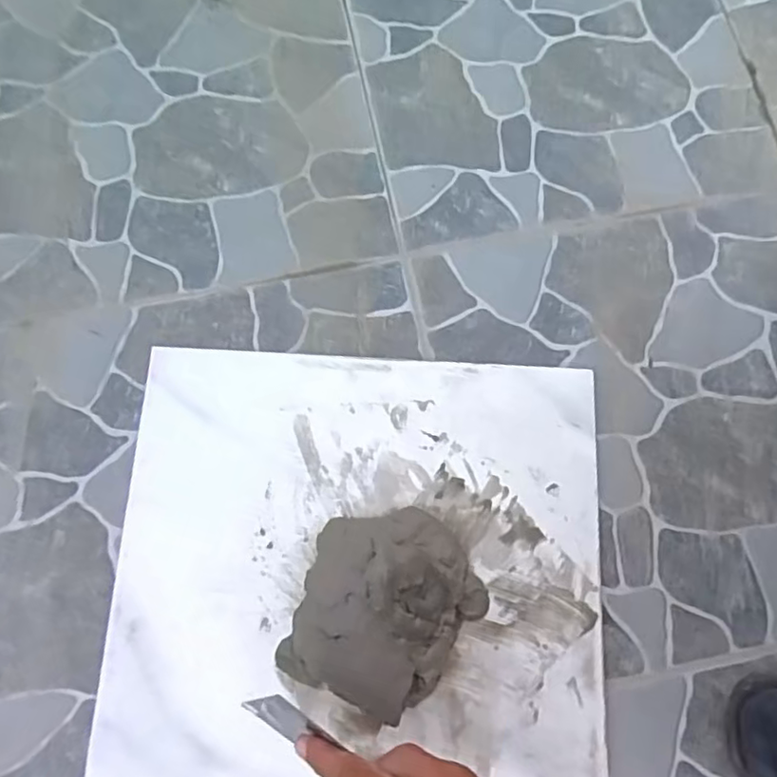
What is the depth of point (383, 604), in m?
0.464
